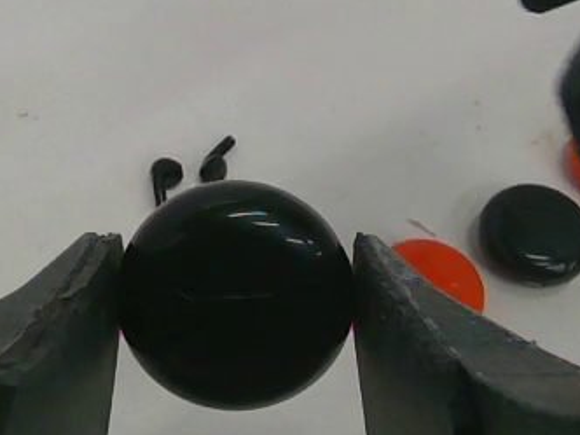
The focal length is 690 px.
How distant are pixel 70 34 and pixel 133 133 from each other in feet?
0.288

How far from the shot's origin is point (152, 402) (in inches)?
11.21

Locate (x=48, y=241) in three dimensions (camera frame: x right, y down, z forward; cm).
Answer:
(-11.6, 1.2, 32.1)

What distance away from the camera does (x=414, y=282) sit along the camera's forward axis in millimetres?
117

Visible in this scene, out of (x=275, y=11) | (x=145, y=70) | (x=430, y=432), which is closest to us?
(x=430, y=432)

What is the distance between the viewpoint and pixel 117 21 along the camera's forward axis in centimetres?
39.8

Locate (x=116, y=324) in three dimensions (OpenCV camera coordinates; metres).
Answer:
(-0.035, 0.021, 0.136)

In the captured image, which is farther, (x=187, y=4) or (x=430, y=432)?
(x=187, y=4)

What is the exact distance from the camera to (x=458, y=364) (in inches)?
3.27

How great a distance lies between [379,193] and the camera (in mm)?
341

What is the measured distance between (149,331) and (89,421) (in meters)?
0.024

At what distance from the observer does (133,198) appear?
0.335m

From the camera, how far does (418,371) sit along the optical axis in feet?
0.312

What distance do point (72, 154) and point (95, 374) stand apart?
24.9cm

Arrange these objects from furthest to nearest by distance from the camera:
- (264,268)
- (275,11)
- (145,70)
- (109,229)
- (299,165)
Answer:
(275,11) > (145,70) > (299,165) > (109,229) > (264,268)

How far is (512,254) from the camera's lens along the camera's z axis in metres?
0.307

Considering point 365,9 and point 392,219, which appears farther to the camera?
point 365,9

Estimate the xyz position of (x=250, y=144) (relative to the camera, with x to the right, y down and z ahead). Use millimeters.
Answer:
(-21, -38, 354)

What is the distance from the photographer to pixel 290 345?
0.449 ft

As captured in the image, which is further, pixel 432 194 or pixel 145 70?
pixel 145 70

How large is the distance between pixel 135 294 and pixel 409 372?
5.9 centimetres

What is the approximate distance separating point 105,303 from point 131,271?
0.011 metres

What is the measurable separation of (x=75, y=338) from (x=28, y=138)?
0.275 metres
